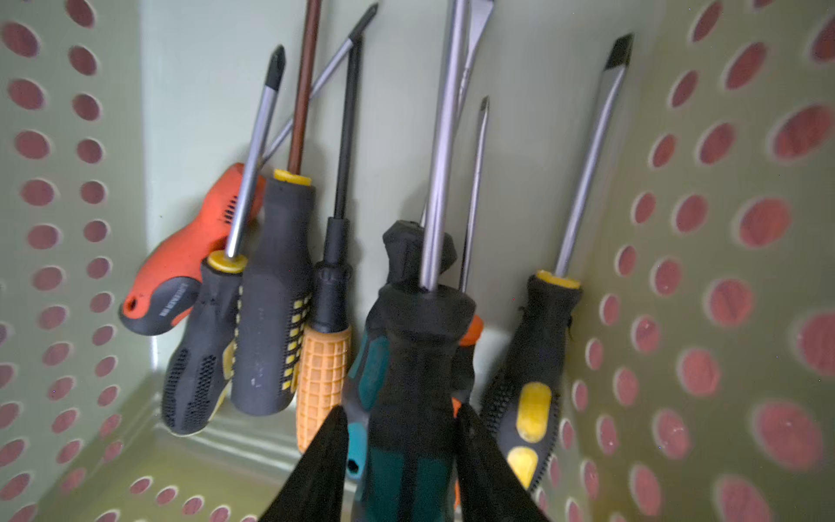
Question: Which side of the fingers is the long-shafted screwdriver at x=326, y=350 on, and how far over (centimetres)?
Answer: Roughly 3.3 cm left.

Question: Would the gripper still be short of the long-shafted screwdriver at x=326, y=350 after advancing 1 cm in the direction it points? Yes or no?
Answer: Yes

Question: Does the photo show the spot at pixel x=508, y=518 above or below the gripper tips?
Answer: The spot at pixel x=508, y=518 appears below the gripper tips in the photo.

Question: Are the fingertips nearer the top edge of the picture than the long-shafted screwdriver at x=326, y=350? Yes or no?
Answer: No.

